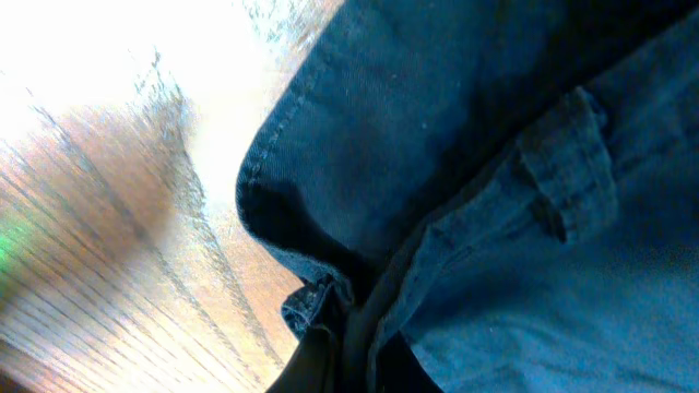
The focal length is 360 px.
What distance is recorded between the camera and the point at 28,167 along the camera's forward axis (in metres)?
0.083

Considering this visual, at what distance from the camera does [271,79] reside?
0.071 m

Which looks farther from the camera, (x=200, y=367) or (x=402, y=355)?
(x=200, y=367)

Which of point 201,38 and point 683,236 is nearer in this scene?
point 201,38

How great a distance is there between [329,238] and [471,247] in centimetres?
3.8

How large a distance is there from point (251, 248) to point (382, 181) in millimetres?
41

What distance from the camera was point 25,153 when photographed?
8.1 centimetres

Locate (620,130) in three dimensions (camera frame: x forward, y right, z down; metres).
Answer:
(0.078, 0.060, -0.015)

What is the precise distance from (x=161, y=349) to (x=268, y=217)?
7.8 cm

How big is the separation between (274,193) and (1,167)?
6.4cm

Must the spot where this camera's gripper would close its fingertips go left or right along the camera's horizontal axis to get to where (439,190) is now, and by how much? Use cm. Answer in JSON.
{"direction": "right", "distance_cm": 2.2}

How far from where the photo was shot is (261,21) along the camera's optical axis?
6.5cm

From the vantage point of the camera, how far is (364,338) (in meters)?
0.075

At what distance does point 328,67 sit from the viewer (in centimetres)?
7.0

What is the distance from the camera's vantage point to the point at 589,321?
0.113 m

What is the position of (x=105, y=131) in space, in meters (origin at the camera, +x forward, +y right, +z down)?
(0.078, -0.054, -0.015)

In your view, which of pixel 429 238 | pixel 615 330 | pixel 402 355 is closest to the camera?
pixel 402 355

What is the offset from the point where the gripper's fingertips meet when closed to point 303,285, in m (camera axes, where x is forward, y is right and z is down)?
(0.011, -0.014, -0.008)

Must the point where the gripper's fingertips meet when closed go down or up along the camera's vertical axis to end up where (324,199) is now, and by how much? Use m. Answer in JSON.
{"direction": "up", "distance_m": 0.033}

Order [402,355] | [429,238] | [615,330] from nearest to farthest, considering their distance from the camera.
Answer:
1. [402,355]
2. [429,238]
3. [615,330]

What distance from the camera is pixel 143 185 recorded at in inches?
3.37

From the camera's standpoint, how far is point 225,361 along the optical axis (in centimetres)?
13.2

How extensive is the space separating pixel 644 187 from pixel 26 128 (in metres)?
0.144

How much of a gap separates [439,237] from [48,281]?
0.116 m

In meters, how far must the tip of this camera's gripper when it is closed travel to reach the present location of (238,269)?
0.035

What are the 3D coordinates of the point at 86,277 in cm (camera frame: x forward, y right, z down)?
(10.5, -7.9, 2.4)

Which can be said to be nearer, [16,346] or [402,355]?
[402,355]
